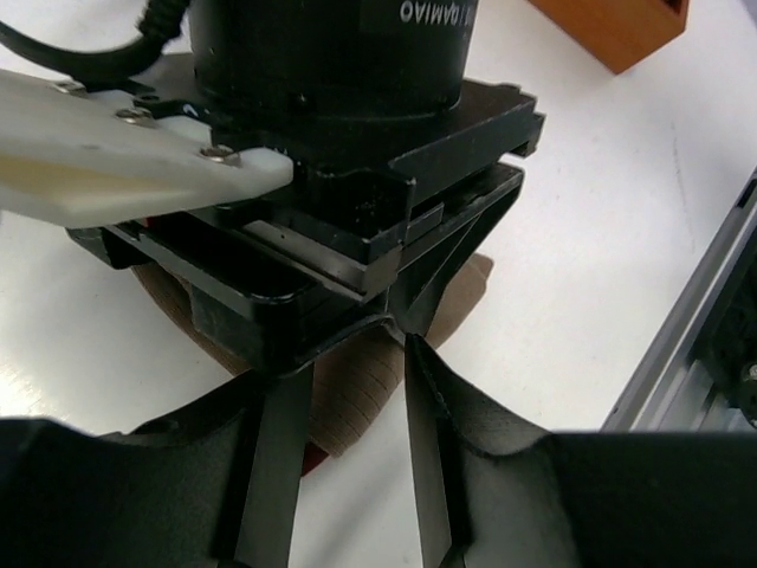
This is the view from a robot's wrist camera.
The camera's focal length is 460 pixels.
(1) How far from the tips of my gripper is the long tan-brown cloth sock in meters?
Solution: 0.025
